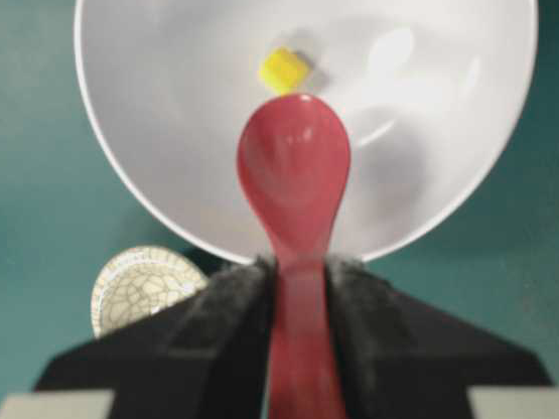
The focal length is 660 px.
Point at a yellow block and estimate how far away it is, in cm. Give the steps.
Location: (283, 68)
Edges: (268, 56), (298, 86)
Apparent span = √((298 - 268)² + (86 - 56)²) = 42 px
Actual span ≈ 1.5 cm
Distance = focal length × actual span / apparent span = 660 × 1.5 / 42 = 23.6 cm
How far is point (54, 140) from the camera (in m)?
0.28
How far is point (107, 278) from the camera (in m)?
0.27
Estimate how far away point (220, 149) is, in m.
0.24
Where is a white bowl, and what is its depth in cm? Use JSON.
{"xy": [171, 180], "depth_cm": 22.9}
